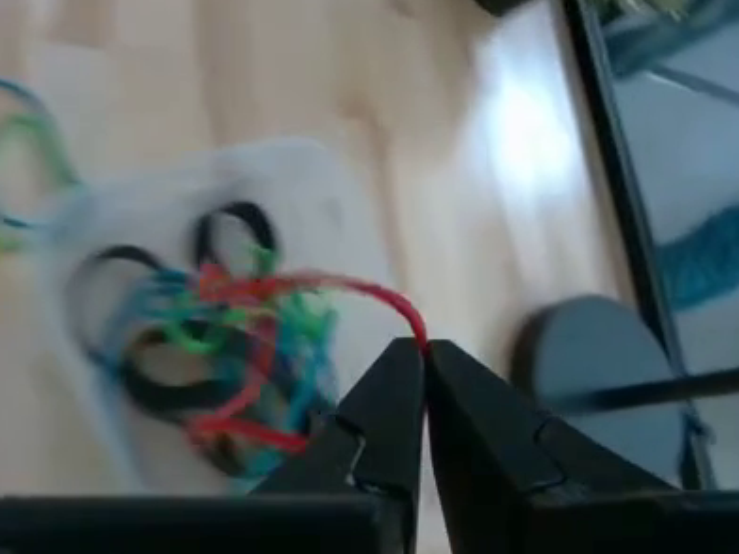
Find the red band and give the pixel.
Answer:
[315,285]

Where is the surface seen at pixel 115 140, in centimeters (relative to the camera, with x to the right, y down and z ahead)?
(-13.4, -7.2, 32.5)

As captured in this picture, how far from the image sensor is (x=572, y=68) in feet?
1.838

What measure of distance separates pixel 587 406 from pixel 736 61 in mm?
2756

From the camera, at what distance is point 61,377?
0.923 feet

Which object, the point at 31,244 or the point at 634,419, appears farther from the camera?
the point at 634,419

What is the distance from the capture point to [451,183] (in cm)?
44.0

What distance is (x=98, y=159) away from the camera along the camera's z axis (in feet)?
1.041

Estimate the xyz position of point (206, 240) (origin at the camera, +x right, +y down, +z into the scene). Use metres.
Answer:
(-0.080, -0.018, 0.303)

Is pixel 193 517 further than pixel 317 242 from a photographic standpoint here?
No

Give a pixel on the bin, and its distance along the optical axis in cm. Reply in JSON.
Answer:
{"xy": [325, 178], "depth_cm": 38.7}

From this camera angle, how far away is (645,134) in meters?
2.229

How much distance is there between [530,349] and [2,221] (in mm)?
312

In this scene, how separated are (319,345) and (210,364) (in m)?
0.061

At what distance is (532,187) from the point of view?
0.485 metres

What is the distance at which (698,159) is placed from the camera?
7.625 ft

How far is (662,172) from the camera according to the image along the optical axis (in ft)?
7.232

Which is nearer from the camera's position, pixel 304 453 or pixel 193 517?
pixel 193 517

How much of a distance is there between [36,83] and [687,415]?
1.603 ft
